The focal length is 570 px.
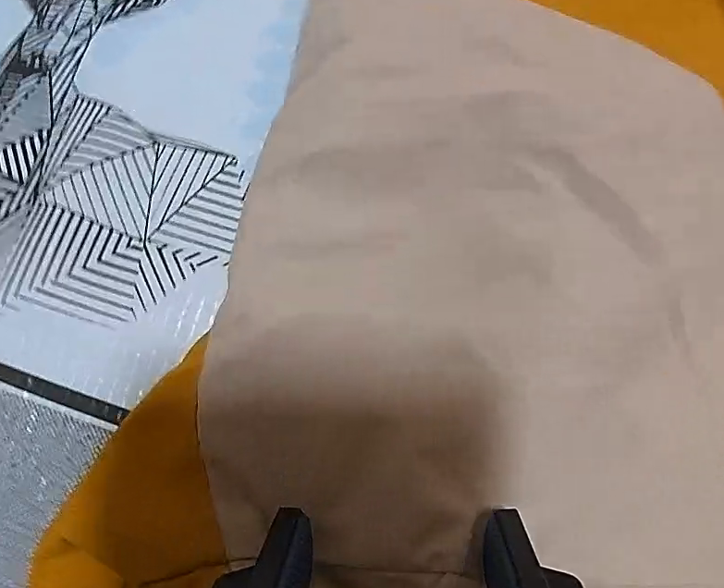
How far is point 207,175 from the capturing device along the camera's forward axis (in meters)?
0.157

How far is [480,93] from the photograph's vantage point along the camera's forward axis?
5.23 inches

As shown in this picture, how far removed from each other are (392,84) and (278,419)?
3.30 inches

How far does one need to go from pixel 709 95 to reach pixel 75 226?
192 millimetres

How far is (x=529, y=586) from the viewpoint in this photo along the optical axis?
0.084 metres

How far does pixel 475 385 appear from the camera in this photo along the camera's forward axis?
0.122 meters

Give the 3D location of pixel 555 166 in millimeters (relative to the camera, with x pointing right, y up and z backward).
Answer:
(47, 32, -132)

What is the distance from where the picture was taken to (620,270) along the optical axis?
0.431 ft

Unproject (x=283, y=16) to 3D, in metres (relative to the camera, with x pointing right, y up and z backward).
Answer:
(-0.028, 0.097, -0.180)

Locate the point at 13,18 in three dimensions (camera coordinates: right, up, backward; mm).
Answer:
(-134, 111, -170)

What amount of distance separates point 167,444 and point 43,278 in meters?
0.063

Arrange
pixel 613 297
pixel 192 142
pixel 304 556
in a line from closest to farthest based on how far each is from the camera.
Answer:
pixel 304 556 → pixel 613 297 → pixel 192 142

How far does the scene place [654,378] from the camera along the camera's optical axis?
131 mm

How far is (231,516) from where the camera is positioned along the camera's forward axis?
0.375ft

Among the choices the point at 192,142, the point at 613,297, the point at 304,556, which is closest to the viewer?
the point at 304,556

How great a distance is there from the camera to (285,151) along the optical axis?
0.132 meters

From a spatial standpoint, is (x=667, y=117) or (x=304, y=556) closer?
(x=304, y=556)

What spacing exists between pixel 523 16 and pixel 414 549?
14.2cm

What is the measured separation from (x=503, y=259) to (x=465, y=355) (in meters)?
0.024

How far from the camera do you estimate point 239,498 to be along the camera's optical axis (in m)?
0.116

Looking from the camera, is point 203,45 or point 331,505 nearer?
point 331,505

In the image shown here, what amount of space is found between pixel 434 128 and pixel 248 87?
70 millimetres
